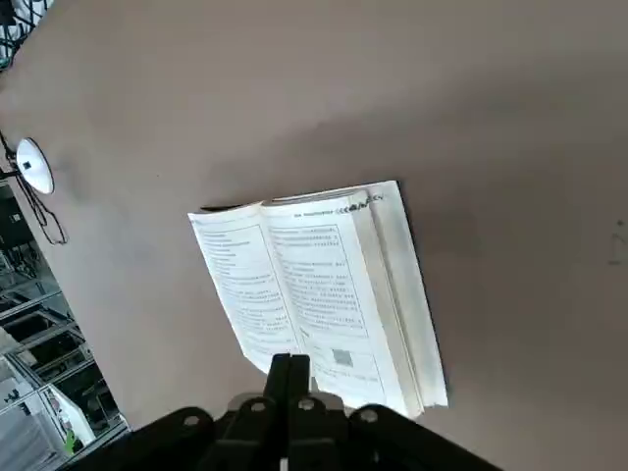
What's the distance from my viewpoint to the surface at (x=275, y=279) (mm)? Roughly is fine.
Looks like 451mm.
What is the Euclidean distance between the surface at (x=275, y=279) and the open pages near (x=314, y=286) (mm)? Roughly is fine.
approx 70mm
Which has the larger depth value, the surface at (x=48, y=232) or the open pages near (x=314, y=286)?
That would be the surface at (x=48, y=232).
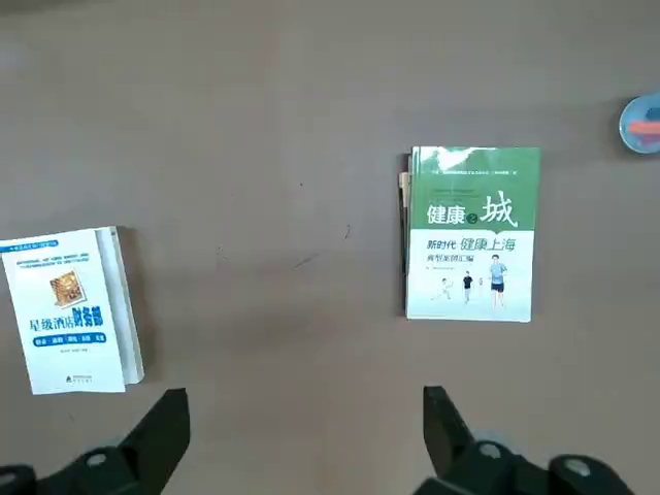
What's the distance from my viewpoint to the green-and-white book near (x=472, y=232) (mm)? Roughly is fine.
Looks like 550mm.
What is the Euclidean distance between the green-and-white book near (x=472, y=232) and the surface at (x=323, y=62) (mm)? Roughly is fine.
approx 322mm
